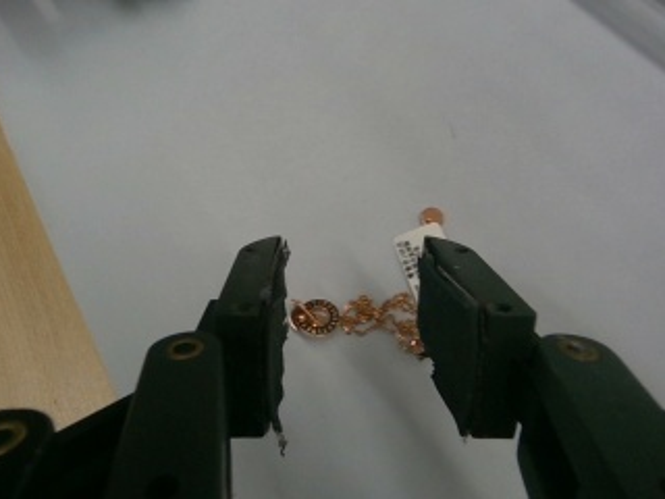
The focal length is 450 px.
[request] What's the camera depth reading for the grey mat @ (551, 125) in millimeters?
[reply] 156mm.
[request] What distance separates the spot at (609, 132) from the camera in millimeters?
[reply] 154mm.
[request] distance the grey mat @ (551, 125) and the spot at (15, 46)
I need it in millimeters.
[reply] 215mm.
[request] Guess how far the spot at (318, 200) is from the lens. I need it in millimeters.
[reply] 152mm.
[request] Identify the one closer to the camera: the spot at (15, 46) or the spot at (98, 329).
[reply] The spot at (98, 329).
[request] What's the distance between the spot at (75, 219) and the spot at (373, 104) in millimeters?
[reply] 113mm.
